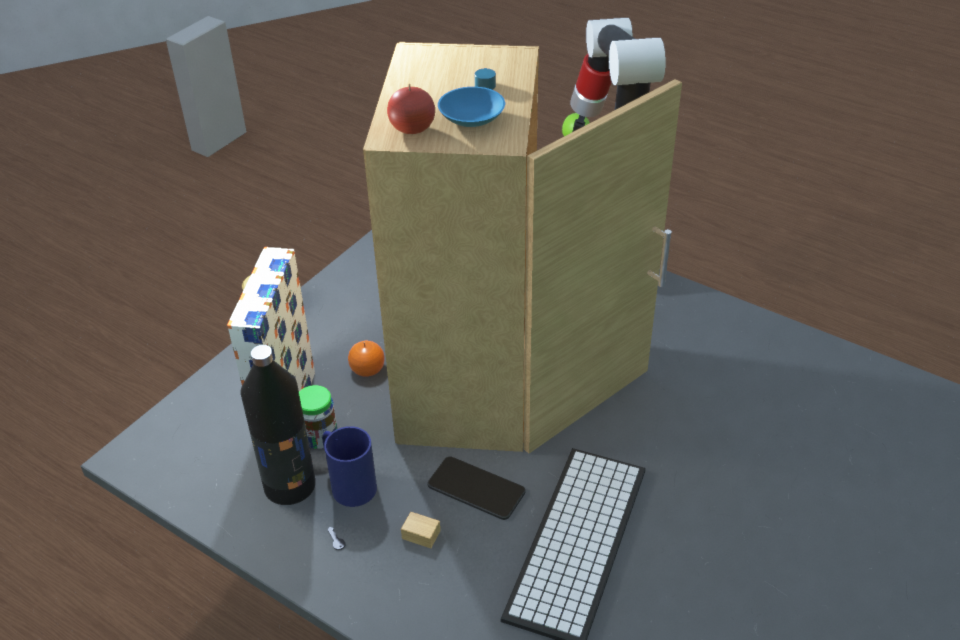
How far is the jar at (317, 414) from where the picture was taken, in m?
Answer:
Somewhere near 1.82 m.
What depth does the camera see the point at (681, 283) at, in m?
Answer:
Its depth is about 2.19 m.
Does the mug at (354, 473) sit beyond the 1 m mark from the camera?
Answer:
Yes.
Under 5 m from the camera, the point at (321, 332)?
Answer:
Yes.
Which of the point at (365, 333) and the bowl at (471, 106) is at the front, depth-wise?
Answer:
That's the bowl at (471, 106).
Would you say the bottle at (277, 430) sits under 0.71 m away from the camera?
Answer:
No.
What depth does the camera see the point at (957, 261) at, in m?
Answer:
Depth: 3.42 m.
